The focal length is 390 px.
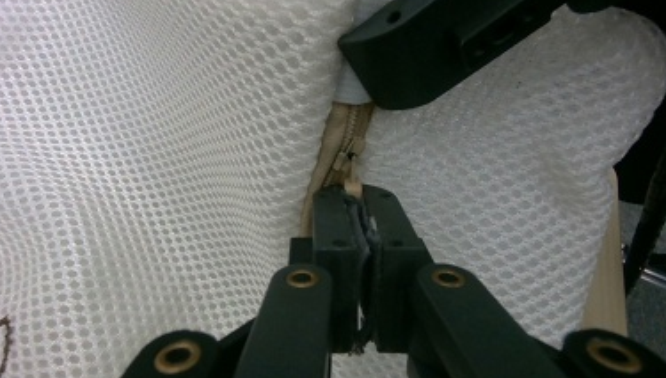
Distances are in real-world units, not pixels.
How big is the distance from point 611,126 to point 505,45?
0.06 meters

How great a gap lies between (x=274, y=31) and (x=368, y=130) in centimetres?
4.7

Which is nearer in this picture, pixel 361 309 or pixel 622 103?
pixel 361 309

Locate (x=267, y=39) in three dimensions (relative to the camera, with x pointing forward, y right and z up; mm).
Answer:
(120, -21, 47)

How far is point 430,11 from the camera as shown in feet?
0.32

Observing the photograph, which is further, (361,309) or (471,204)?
(471,204)

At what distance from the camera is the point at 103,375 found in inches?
5.07

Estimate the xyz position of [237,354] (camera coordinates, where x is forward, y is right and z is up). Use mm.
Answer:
(64, -16, -28)

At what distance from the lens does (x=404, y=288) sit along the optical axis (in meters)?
0.08

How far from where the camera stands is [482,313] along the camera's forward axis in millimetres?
61

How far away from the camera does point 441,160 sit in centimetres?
14.3

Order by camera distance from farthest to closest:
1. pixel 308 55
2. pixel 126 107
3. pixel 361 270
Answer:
pixel 126 107
pixel 308 55
pixel 361 270

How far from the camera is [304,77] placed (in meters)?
0.12

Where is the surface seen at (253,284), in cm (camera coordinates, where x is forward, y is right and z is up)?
(16.1, -3.4, -4.0)

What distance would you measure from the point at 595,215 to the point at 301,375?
133 millimetres

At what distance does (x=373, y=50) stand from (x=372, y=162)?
0.138 feet

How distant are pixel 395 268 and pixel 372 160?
0.07m

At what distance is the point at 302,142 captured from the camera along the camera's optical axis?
0.13 metres

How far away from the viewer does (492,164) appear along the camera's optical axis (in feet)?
0.46

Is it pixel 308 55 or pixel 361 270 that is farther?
pixel 308 55

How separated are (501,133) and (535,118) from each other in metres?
0.01

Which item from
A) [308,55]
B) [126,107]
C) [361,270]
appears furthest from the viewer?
[126,107]

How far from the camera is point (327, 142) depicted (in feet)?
0.43
